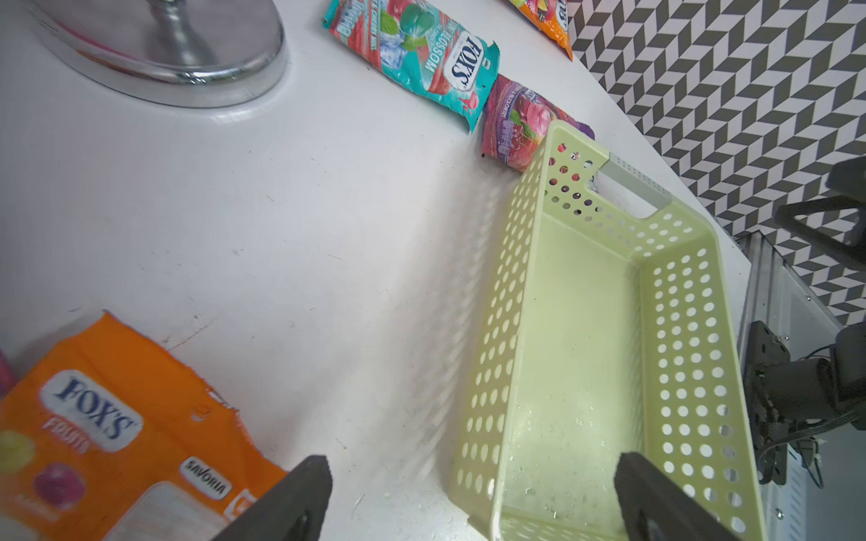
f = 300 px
Seen from the wrist camera, the orange bag at (108, 444) is offset from the fingertips by 15.3 centimetres left.
The z-distance from the camera to the orange bag at (108, 444) is 13.2 centimetres.
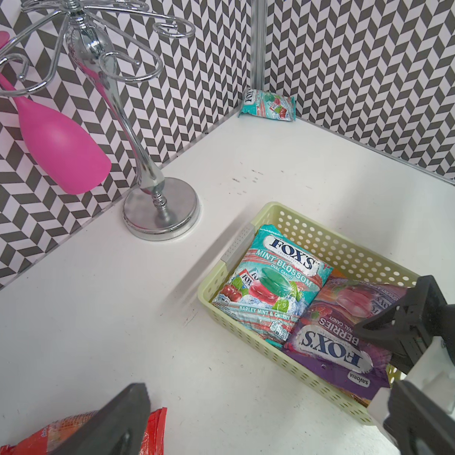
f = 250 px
Seen from the wrist camera, the purple candy bag at (332, 346) is offset from the fingertips by 9.8 centimetres right.
The z-distance from the camera to the teal candy bag at (268, 287) is 36.5 centimetres.
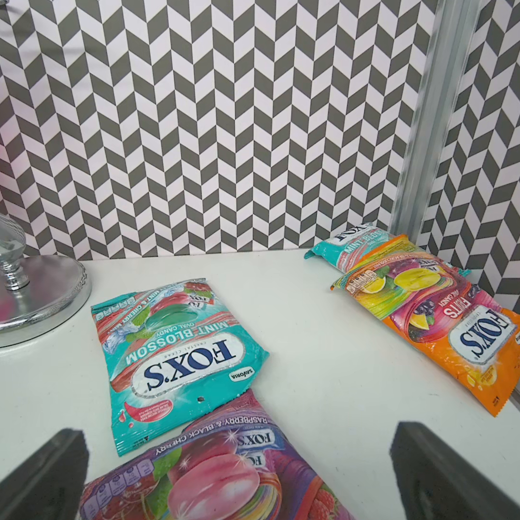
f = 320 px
Seen from the wrist camera, the teal bag at (175, 349) is offset from the fingertips by 4.1 centimetres left.
The z-distance from the camera to the teal bag at (175, 349) is 29.0 centimetres.
